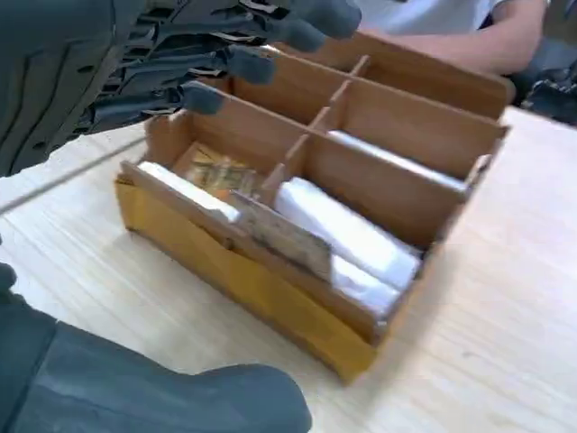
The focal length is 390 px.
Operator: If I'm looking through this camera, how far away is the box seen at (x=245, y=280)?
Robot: approx. 236 millimetres
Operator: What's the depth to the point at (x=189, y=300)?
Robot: approx. 257 millimetres
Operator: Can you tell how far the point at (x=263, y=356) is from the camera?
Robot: approx. 237 millimetres
